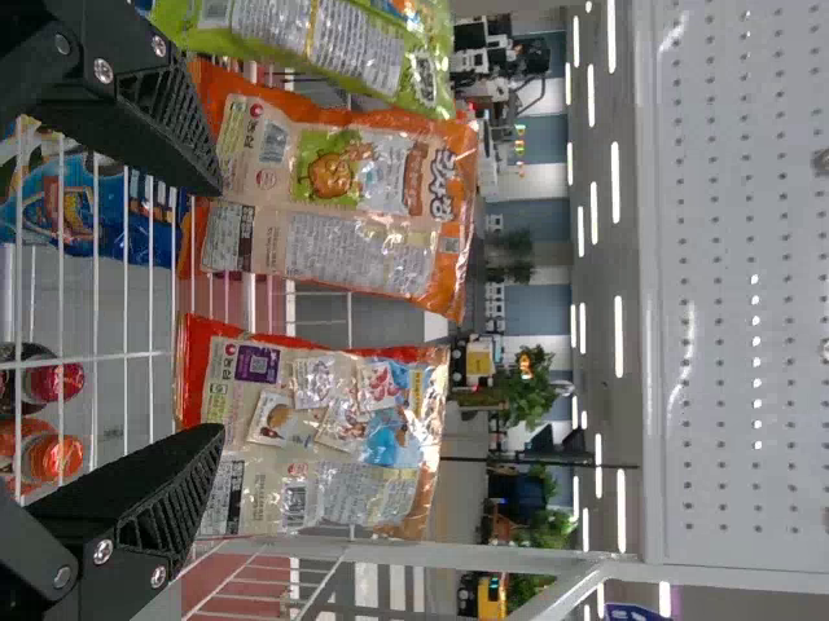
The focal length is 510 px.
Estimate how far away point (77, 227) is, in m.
0.408
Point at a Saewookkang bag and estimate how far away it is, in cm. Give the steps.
Position in the image: (334, 432)
Endpoints: (178, 423), (437, 450)
Size in the image = √((437 - 178)² + (450 - 423)²) = 260 px
True size ≈ 20.4 cm
Depth = focal length × true size / size in the image = 510 × 20.4 / 260 = 40.0 cm
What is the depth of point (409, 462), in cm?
41.4
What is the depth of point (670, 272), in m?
0.402
